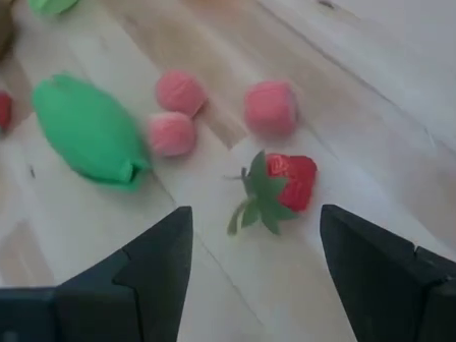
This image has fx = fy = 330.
1. To slide the toy strawberry at (281, 183) toward the green vegetable at (88, 128), which way do I push it, left or right, from the camera's view?
left
2. Which way, left or right, would I slide the gripper in a photo edit to move it away from the green vegetable at (88, 128)?
right
